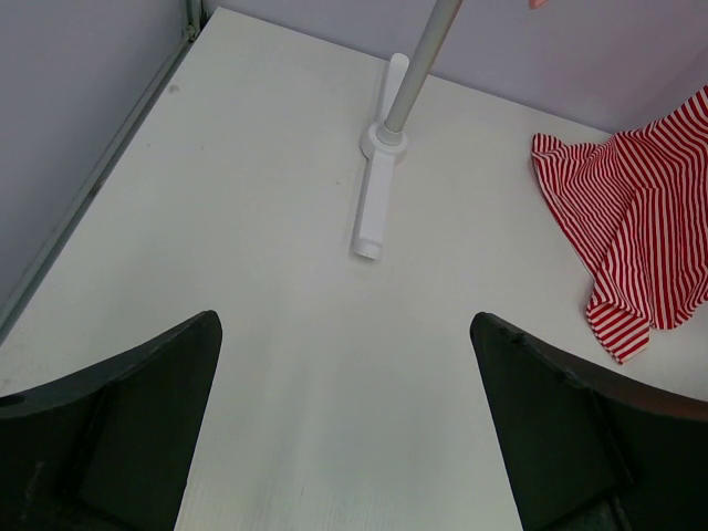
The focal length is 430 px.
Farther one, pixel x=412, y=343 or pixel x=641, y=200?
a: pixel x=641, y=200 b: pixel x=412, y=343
a
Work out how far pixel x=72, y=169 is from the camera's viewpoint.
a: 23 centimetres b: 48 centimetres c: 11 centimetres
b
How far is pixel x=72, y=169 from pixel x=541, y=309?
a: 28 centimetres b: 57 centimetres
b
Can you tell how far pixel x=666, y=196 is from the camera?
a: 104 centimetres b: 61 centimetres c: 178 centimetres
b
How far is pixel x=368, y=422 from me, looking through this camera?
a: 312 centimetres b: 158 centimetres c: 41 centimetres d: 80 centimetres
c
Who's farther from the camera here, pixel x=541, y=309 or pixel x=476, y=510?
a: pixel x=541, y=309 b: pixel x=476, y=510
a
